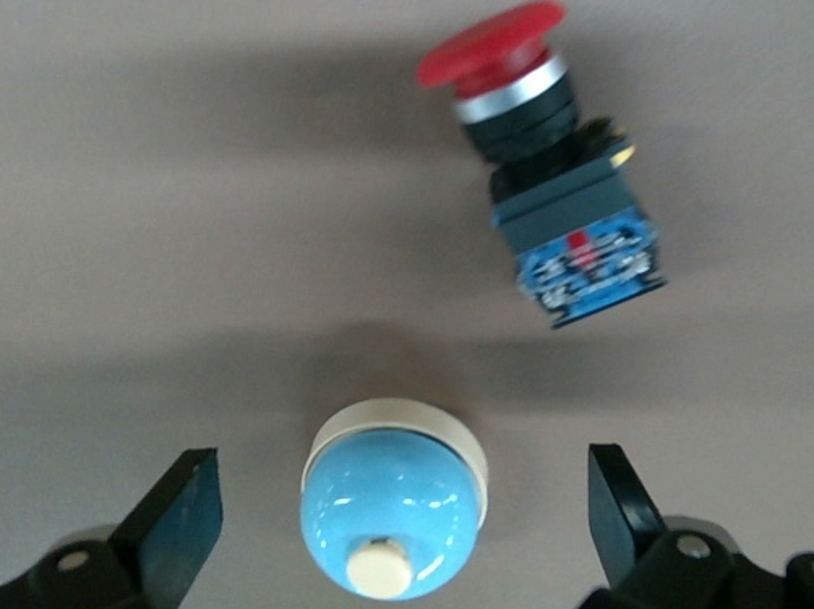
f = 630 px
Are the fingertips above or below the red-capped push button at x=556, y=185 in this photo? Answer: The fingertips appear below the red-capped push button at x=556, y=185 in the photo.
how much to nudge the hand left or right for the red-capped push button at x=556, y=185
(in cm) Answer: To line the gripper up with the red-capped push button at x=556, y=185, it needs to move 4 cm right.
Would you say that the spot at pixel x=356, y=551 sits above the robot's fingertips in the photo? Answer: No.
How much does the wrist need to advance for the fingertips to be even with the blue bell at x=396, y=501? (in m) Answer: The forward offset of the blue bell at x=396, y=501 from the gripper's fingertips along the gripper's axis is 0.02 m.
